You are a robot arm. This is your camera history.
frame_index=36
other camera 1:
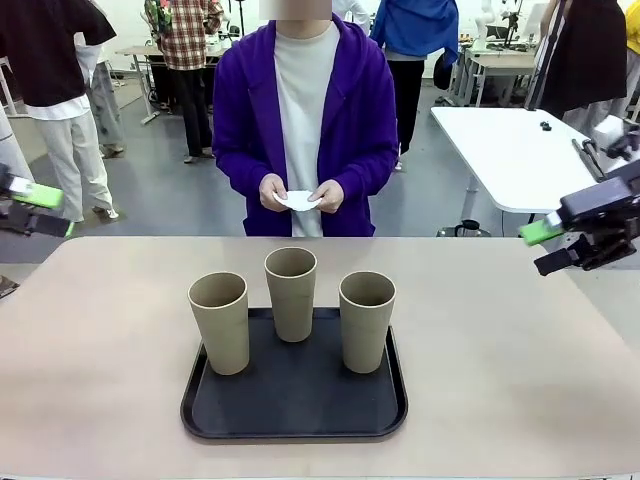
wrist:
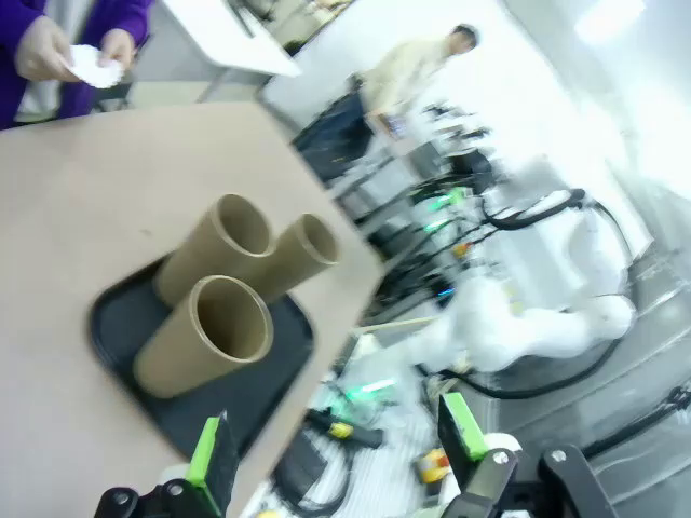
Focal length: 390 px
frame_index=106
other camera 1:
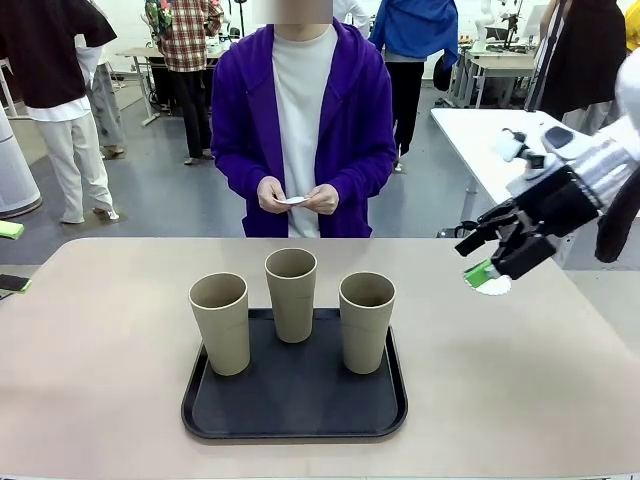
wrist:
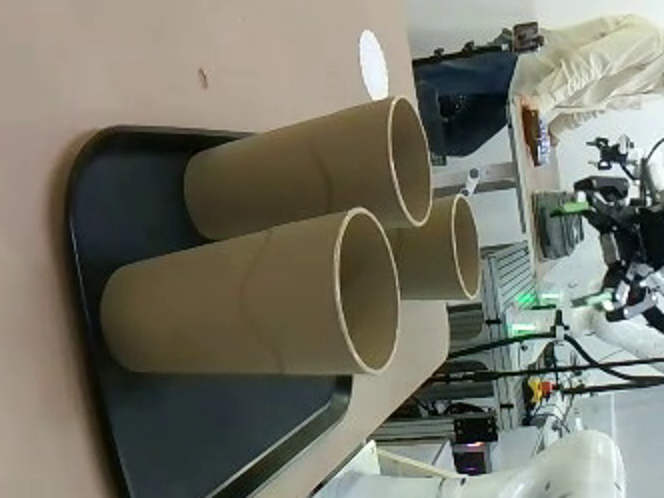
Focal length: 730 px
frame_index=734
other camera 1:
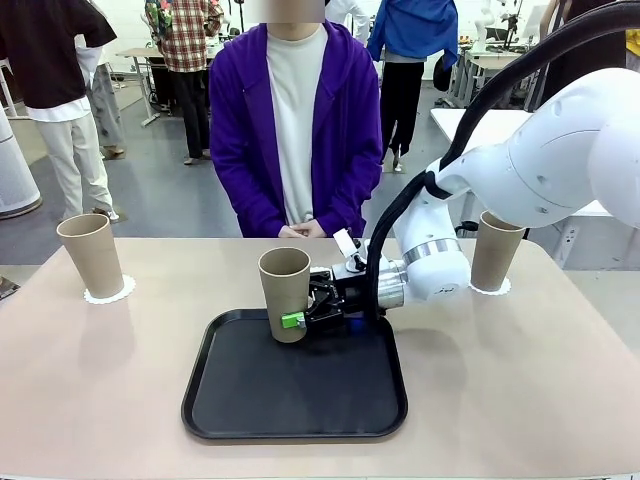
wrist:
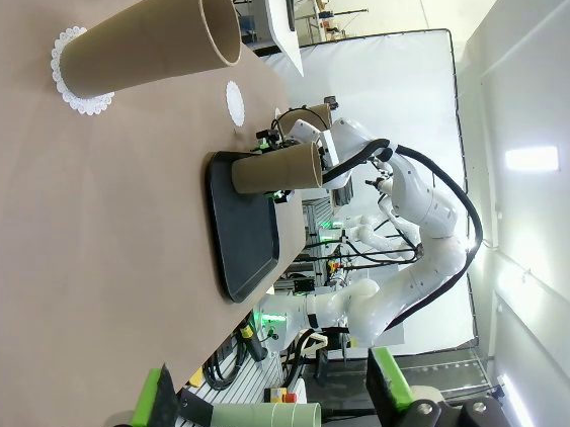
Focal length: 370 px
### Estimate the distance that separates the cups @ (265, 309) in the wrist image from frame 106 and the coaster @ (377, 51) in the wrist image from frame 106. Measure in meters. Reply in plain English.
The distance of the cups @ (265, 309) in the wrist image from frame 106 from the coaster @ (377, 51) in the wrist image from frame 106 is about 0.7 m.

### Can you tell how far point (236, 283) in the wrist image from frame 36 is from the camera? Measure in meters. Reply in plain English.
The z-distance from the camera to point (236, 283) in the wrist image from frame 36 is 0.4 m.

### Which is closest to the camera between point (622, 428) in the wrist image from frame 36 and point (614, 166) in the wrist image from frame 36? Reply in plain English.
In the comparison between point (622, 428) in the wrist image from frame 36 and point (614, 166) in the wrist image from frame 36, the closer to the camera is point (622, 428) in the wrist image from frame 36.

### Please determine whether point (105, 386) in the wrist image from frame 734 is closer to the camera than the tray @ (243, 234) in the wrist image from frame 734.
yes

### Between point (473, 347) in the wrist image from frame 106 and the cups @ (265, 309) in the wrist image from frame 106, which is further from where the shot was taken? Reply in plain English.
Between the cups @ (265, 309) in the wrist image from frame 106 and point (473, 347) in the wrist image from frame 106, the object deeper in the scene is point (473, 347) in the wrist image from frame 106.

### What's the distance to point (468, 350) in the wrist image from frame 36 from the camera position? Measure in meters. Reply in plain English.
Along the camera's viewing axis, point (468, 350) in the wrist image from frame 36 is 0.8 m out.

